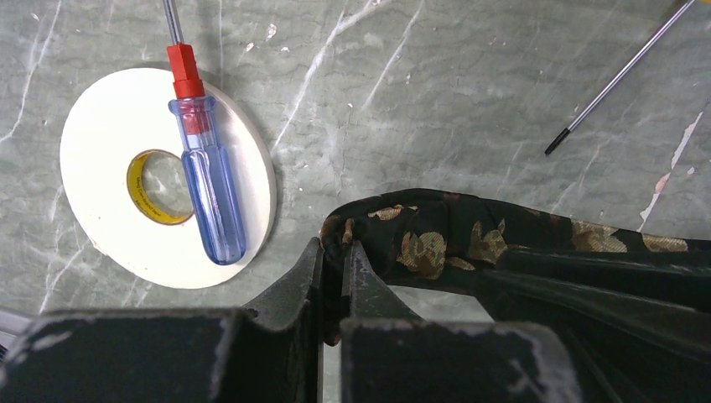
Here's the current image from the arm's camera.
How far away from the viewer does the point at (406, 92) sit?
about 168 millimetres
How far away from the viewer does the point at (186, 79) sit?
about 155 millimetres
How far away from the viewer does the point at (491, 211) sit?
about 168 millimetres
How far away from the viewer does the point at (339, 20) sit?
about 163 millimetres
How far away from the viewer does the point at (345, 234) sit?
about 141 millimetres
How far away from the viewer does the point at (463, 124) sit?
about 169 millimetres
